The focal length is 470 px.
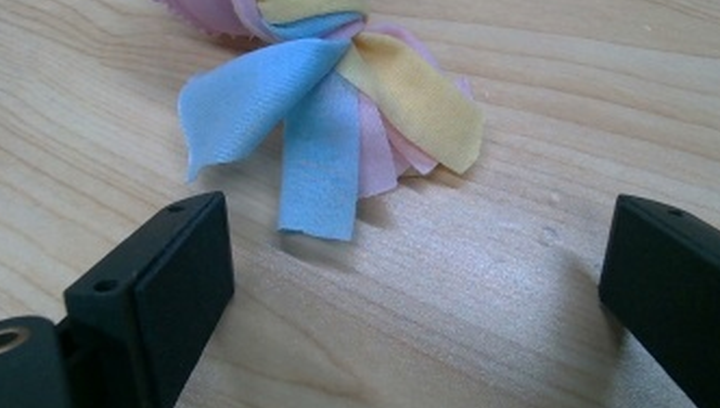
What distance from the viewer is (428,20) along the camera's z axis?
0.451ft

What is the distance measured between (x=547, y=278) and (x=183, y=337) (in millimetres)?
74

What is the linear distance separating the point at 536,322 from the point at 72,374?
0.267 ft

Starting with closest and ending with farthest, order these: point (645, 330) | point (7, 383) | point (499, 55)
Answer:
point (7, 383), point (645, 330), point (499, 55)

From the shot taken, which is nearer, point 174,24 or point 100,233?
point 100,233

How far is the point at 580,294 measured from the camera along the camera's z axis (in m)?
0.10

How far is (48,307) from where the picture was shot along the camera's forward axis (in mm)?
102

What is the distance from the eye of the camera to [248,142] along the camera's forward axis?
94mm

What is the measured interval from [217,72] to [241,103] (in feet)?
0.04

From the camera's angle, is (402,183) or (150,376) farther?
(402,183)

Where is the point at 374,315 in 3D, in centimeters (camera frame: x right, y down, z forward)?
(0.3, 2.3, 9.9)

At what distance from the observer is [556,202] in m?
0.11

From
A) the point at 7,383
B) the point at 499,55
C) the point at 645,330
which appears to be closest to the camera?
the point at 7,383

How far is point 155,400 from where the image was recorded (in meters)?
0.06

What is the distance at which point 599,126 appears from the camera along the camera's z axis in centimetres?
11.8

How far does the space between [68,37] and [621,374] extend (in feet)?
0.54

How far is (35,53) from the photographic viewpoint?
136 mm

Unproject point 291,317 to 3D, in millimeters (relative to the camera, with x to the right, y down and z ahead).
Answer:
(-14, 24, 99)

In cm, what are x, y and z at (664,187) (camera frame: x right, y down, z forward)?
(7.3, -0.4, 11.0)

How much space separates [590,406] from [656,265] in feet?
0.11

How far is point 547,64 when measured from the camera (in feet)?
0.42

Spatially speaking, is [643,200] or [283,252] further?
[283,252]

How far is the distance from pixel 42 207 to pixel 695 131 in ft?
0.53
